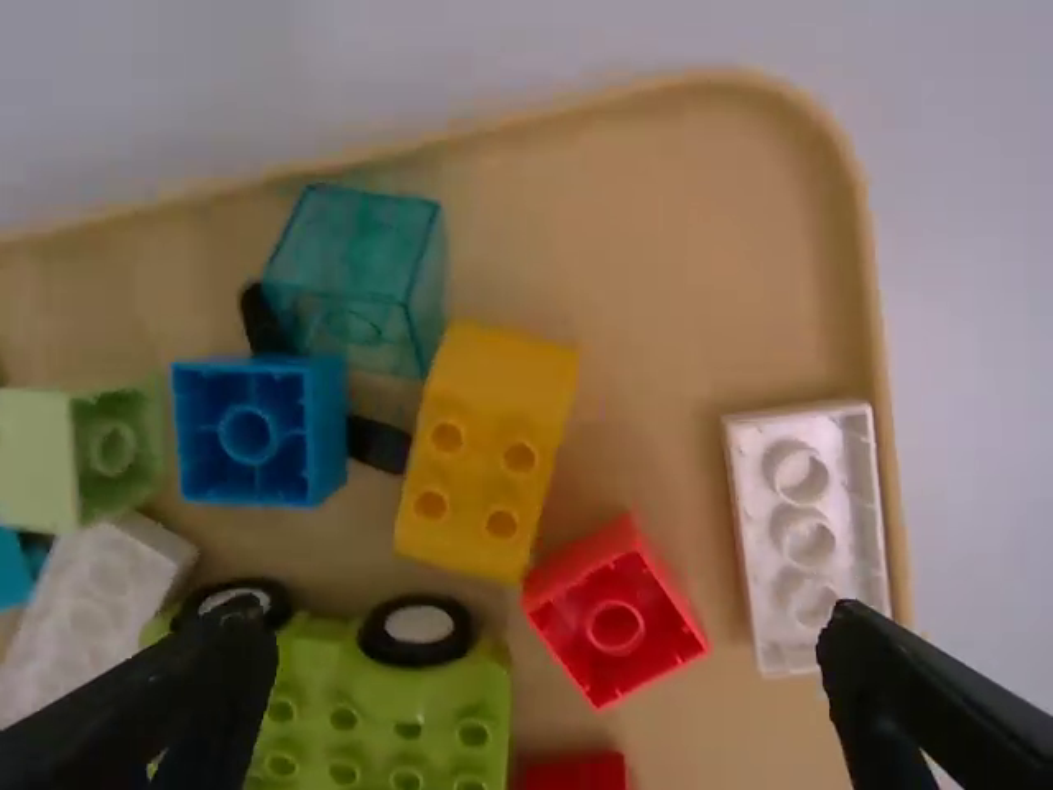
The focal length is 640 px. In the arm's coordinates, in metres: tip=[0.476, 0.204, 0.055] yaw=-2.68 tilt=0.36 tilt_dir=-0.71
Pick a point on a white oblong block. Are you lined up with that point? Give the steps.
White oblong block: pixel (805, 535)
Going straight down, the gripper lands at: (583, 502)
Error right in the picture ≈ 0.053 m
Error up in the picture ≈ -0.005 m
Picture right, in the arm's axes = (cos(yaw), sin(yaw)) = (cos(-2.68), sin(-2.68)) = (-0.895, -0.445)
Picture up, in the arm's axes = (-sin(yaw), cos(yaw)) = (0.445, -0.895)
Move = error right * picture right + error up * picture up = 0.053 * (-0.895, -0.445) + (-0.005) * (0.445, -0.895) = (-0.050, -0.019) m
New position = tip + move = (0.476, 0.204) + (-0.050, -0.019) = (0.426, 0.185) m
Length of the move = sqrt((-0.050)^2 + (-0.019)^2) = 0.053 m
Lined up (within 0.02 m)? 0.053 >= 0.02, so no
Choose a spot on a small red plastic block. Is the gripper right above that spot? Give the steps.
Small red plastic block: pixel (616, 609)
Going straight down, the gripper lands at: (583, 502)
Error right in the picture ≈ 0.009 m
Error up in the picture ≈ -0.021 m
Picture right, in the arm's axes = (cos(yaw), sin(yaw)) = (cos(-2.68), sin(-2.68)) = (-0.895, -0.445)
Picture up, in the arm's axes = (-sin(yaw), cos(yaw)) = (0.445, -0.895)
Move = error right * picture right + error up * picture up = 0.009 * (-0.895, -0.445) + (-0.021) * (0.445, -0.895) = (-0.017, 0.015) m
New position = tip + move = (0.476, 0.204) + (-0.017, 0.015) = (0.459, 0.219) m
Length of the move = sqrt((-0.017)^2 + 0.015^2) = 0.023 m
Lined up (within 0.02 m)? 0.023 >= 0.02, so no
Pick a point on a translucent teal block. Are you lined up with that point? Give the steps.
Translucent teal block: pixel (354, 274)
Going straight down, the gripper lands at: (583, 502)
Error right in the picture ≈ -0.046 m
Error up in the picture ≈ 0.055 m
Picture right, in the arm's axes = (cos(yaw), sin(yaw)) = (cos(-2.68), sin(-2.68)) = (-0.895, -0.445)
Picture up, in the arm's axes = (-sin(yaw), cos(yaw)) = (0.445, -0.895)
Move = error right * picture right + error up * picture up = -0.046 * (-0.895, -0.445) + 0.055 * (0.445, -0.895) = (0.066, -0.029) m
New position = tip + move = (0.476, 0.204) + (0.066, -0.029) = (0.542, 0.175) m
Length of the move = sqrt(0.066^2 + (-0.029)^2) = 0.072 m
Lined up (within 0.02 m)? 0.072 >= 0.02, so no
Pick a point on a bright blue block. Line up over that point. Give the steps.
Bright blue block: pixel (262, 433)
Going straight down, the gripper lands at: (583, 502)
Error right in the picture ≈ -0.071 m
Error up in the picture ≈ 0.021 m
Picture right, in the arm's axes = (cos(yaw), sin(yaw)) = (cos(-2.68), sin(-2.68)) = (-0.895, -0.445)
Picture up, in the arm's axes = (-sin(yaw), cos(yaw)) = (0.445, -0.895)
Move = error right * picture right + error up * picture up = -0.071 * (-0.895, -0.445) + 0.021 * (0.445, -0.895) = (0.073, 0.013) m
New position = tip + move = (0.476, 0.204) + (0.073, 0.013) = (0.549, 0.217) m
Length of the move = sqrt(0.073^2 + 0.013^2) = 0.074 m
Already lined up (within 0.02 m)? 0.074 >= 0.02, so no
